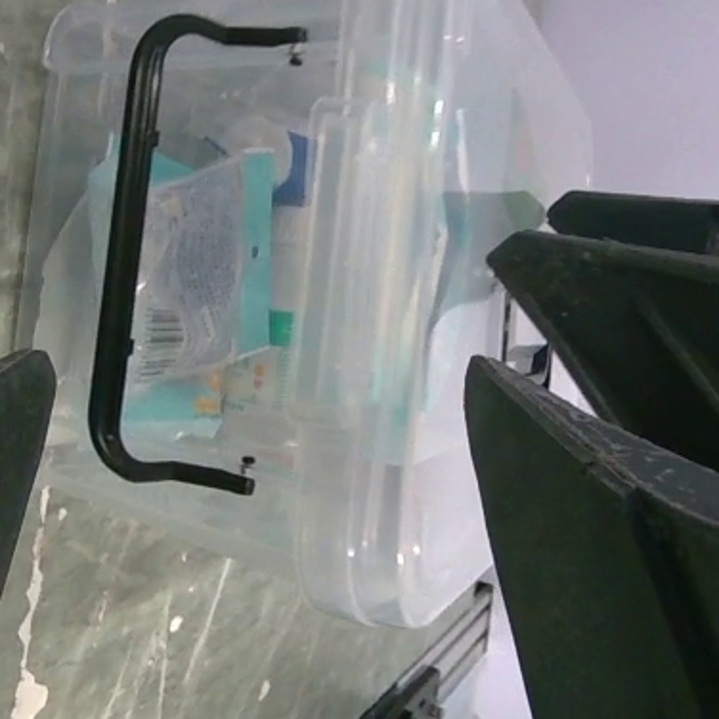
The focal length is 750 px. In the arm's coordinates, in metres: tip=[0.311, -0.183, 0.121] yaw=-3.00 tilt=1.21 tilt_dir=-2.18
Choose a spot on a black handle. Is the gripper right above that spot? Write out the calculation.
Black handle: pixel (115, 345)
Going straight down, the gripper lands at: (134, 355)
Gap right in the image ≈ -0.006 m
Gap up in the image ≈ 0.004 m
Image right, in the arm's axes = (cos(yaw), sin(yaw)) = (cos(-3.00), sin(-3.00)) = (-0.990, -0.141)
Image up, in the arm's axes = (-sin(yaw), cos(yaw)) = (0.141, -0.990)
Move = gap right * image right + gap up * image up = -0.006 * (-0.990, -0.141) + 0.004 * (0.141, -0.990) = (0.007, -0.003) m
Goal = tip + move = (0.311, -0.183) + (0.007, -0.003) = (0.318, -0.186) m
Length of the move = sqrt(0.007^2 + (-0.003)^2) = 0.008 m
Lined up (within 0.02 m)? 0.008 < 0.02, so yes
